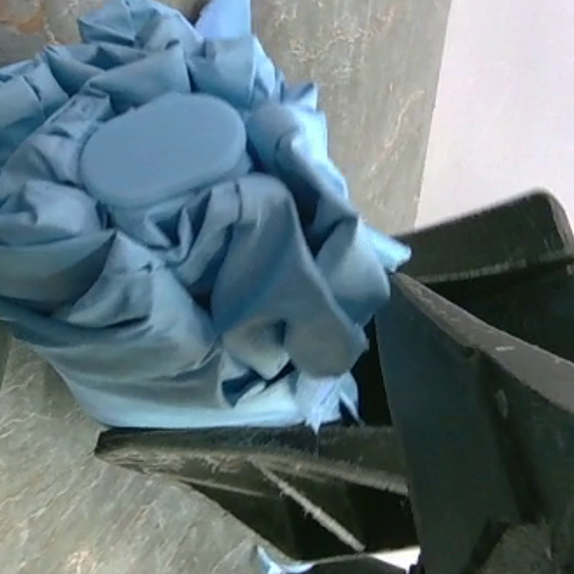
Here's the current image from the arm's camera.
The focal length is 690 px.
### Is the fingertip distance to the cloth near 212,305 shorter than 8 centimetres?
Yes.

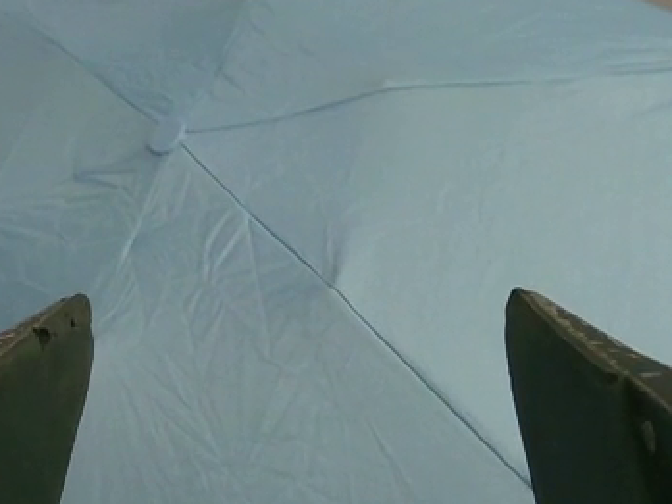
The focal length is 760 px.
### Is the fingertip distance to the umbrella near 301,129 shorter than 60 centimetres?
Yes.

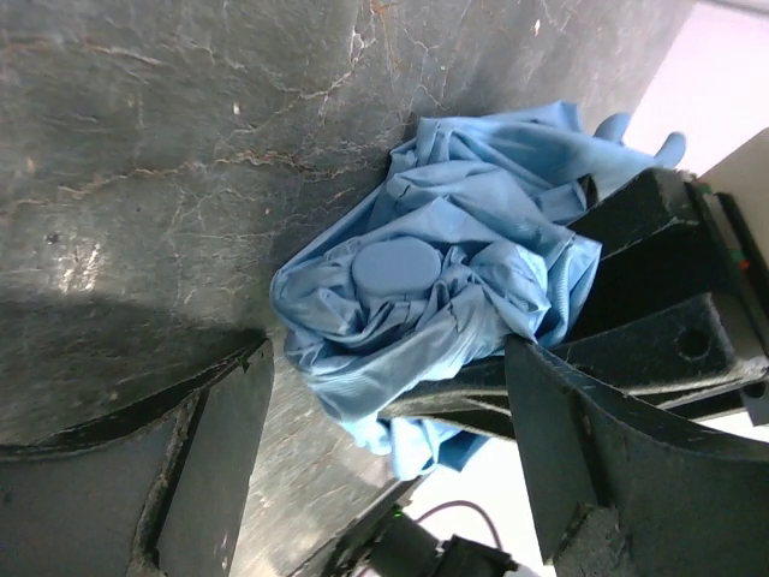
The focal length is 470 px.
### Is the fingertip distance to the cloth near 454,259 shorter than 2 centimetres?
No.

